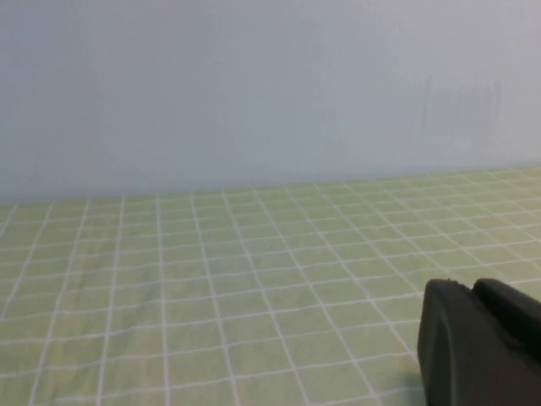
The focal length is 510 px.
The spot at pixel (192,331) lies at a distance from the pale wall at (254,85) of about 385 mm.
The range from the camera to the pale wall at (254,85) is 698 mm.
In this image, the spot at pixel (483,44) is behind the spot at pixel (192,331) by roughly 306 mm.
